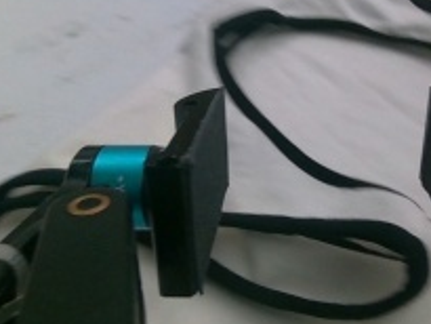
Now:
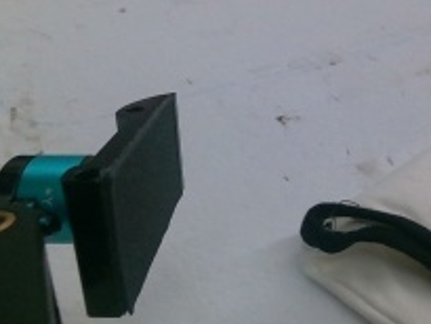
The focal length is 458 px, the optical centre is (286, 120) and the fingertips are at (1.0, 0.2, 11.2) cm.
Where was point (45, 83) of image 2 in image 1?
out of view
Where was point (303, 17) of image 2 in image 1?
out of view
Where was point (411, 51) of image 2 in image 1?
[174, 0]
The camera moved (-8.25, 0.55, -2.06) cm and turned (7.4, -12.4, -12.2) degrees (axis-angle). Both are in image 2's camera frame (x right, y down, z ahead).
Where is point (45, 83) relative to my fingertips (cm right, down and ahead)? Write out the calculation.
In image 1: out of view, so can't triangulate
Depth ≈ 23.5 cm
Right of the camera = (x - centre x) × depth / focal length = (45 - 286) × 23.5 / 458 = -12.4 cm
Down from the camera = (y - centre y) × depth / focal length = (83 - 120) × 23.5 / 458 = -1.9 cm
Offset = (right, down, depth) - fingertips = (-12.4, -1.9, 23.5) - (1.0, 0.2, 11.2) = (-13.4, -2.1, 12.3) cm
Between the fingers? no
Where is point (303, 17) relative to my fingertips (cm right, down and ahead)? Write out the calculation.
In image 1: out of view, so can't triangulate
Depth ≈ 35.0 cm
Right of the camera = (x - centre x) × depth / focal length = (303 - 286) × 35.0 / 458 = 1.3 cm
Down from the camera = (y - centre y) × depth / focal length = (17 - 120) × 35.0 / 458 = -7.9 cm
Offset = (right, down, depth) - fingertips = (1.3, -7.9, 35.0) - (1.0, 0.2, 11.2) = (0.3, -8.1, 23.8) cm
Between the fingers? no
